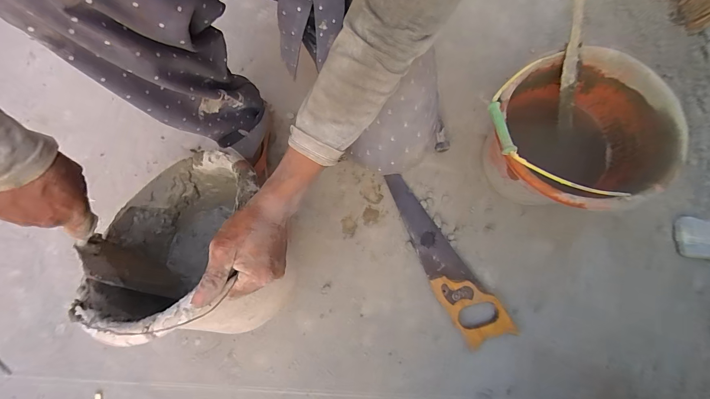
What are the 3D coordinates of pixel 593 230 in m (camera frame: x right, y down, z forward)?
(0.482, 0.062, 0.627)

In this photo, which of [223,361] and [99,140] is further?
[99,140]

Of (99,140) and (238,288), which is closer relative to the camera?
(238,288)

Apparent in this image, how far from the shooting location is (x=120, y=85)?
12.76 inches

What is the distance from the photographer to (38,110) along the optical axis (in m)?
0.679

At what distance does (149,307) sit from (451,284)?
1.664ft

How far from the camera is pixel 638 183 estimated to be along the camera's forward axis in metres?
0.474

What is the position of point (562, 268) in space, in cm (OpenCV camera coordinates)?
(42.2, 14.1, 62.9)

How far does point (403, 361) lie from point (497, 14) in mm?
820

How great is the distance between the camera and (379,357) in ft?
1.929

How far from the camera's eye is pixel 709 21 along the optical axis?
68.6 cm

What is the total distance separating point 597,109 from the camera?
1.893 feet

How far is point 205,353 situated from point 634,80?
88.6 centimetres

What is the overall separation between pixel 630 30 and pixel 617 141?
370 millimetres

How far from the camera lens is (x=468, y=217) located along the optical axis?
644 mm

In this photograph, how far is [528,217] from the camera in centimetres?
64.5

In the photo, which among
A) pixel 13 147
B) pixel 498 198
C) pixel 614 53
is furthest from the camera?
pixel 498 198

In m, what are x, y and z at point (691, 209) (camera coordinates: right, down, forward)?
(0.699, 0.021, 0.643)

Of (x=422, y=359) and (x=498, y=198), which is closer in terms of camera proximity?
(x=422, y=359)

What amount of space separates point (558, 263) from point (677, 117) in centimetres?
31.2

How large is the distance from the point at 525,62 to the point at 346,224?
559 mm

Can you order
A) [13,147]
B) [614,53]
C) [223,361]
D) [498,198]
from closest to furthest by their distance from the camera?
[13,147], [614,53], [223,361], [498,198]

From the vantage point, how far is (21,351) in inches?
22.64
